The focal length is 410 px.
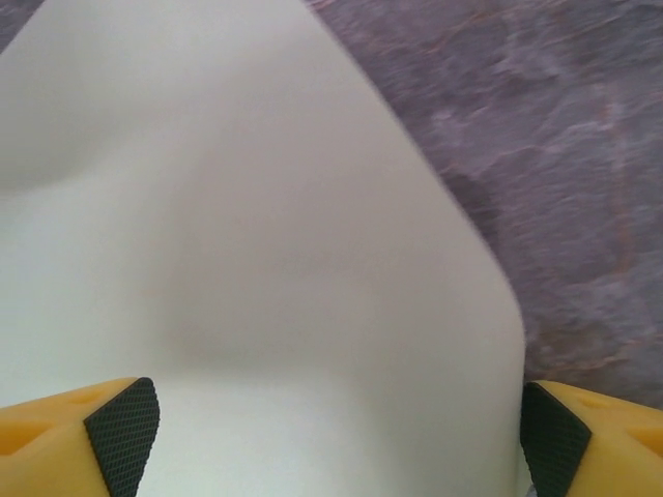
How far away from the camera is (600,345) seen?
0.090 metres

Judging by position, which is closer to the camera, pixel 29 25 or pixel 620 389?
pixel 620 389

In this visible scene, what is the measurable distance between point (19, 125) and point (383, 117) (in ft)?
0.362

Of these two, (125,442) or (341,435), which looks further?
(341,435)

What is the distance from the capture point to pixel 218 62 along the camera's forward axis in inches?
4.15

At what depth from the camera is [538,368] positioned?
0.304 feet

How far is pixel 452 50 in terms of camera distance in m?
0.092

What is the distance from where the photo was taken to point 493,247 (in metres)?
0.093

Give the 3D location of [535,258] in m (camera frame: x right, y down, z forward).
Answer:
(0.045, 0.003, 0.091)

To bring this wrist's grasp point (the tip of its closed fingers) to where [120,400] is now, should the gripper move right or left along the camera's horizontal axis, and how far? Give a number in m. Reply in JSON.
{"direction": "left", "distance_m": 0.043}

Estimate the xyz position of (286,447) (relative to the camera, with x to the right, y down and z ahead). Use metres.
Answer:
(-0.013, 0.055, 0.108)

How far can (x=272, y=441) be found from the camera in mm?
109

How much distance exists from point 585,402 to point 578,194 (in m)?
0.043

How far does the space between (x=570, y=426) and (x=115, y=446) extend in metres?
0.087

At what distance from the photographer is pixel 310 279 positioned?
4.09 inches

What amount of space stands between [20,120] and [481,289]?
141 mm

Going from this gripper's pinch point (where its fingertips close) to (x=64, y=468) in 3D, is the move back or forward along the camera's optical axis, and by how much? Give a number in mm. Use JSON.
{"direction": "back", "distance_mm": 29}

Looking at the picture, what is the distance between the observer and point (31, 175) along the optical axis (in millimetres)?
122

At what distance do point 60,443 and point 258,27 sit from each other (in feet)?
0.322

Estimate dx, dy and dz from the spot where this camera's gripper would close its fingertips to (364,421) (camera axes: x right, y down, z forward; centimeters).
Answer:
(0.7, 1.0, 1.0)

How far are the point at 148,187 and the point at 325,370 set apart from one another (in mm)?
70

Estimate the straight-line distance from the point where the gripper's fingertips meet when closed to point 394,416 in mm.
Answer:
18

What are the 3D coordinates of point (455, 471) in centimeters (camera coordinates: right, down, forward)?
(2.9, 5.5, 9.8)

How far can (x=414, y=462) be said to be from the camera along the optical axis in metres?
0.100
